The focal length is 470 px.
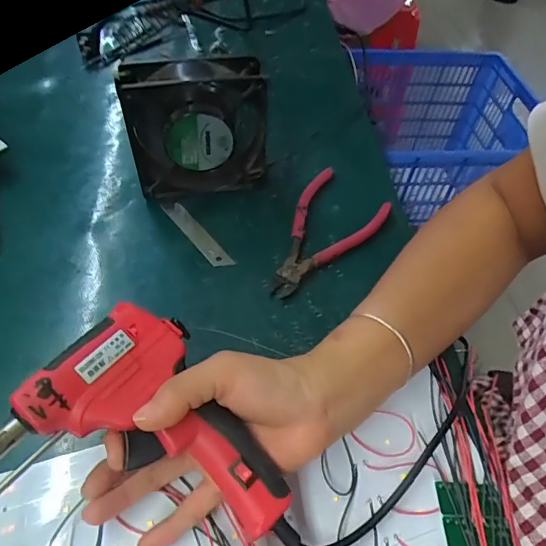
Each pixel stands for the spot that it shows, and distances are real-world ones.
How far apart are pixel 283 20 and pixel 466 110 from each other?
93.4cm

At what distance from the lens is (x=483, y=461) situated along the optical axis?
31.2 cm

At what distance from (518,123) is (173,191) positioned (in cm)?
118.6

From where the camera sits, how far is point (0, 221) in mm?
428

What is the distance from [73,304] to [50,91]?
0.320 meters

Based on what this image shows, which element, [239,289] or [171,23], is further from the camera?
[171,23]

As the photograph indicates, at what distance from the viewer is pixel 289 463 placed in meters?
0.277

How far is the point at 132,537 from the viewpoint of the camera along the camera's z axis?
0.283 meters

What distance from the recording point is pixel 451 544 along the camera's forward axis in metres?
0.278

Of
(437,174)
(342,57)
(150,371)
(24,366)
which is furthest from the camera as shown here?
(437,174)

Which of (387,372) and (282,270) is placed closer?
(387,372)

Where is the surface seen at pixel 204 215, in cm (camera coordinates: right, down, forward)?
(-6.8, -5.6, 46.2)

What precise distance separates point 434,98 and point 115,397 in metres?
1.398

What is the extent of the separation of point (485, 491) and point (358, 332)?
0.131m

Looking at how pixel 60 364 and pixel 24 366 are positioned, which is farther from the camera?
pixel 24 366

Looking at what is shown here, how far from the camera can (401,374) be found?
0.307 m

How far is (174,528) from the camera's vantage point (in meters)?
0.278

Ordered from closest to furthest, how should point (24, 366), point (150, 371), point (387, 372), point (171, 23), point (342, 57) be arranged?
1. point (150, 371)
2. point (387, 372)
3. point (24, 366)
4. point (171, 23)
5. point (342, 57)

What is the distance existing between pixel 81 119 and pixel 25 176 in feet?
0.370

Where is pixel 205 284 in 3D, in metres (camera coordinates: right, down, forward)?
(-0.058, 0.010, 0.403)

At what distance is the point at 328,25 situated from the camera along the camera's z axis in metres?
0.732

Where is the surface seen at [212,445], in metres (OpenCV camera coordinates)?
(-0.034, 0.096, 0.259)

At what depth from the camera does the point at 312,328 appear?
0.381 m
